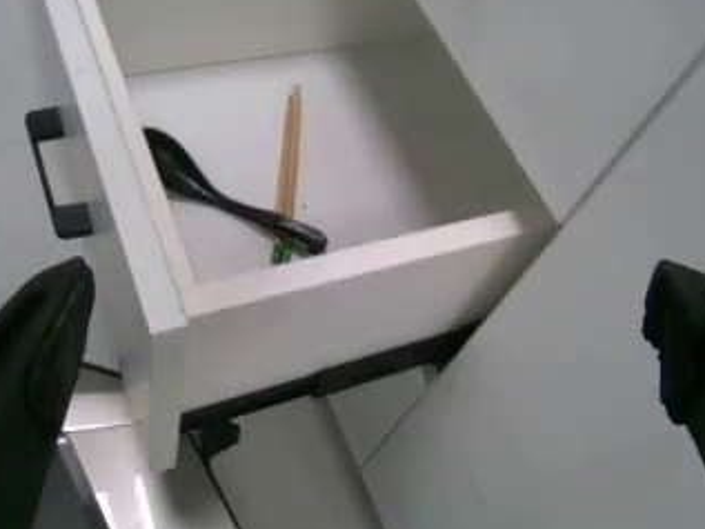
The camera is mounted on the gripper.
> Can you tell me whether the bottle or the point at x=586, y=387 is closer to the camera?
not in the image
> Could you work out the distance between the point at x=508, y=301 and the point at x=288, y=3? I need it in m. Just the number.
0.338
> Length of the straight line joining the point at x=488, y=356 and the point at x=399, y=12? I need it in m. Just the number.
0.359
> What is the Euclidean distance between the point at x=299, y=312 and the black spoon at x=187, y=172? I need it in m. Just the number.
0.215
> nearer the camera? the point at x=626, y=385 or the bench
bench not visible
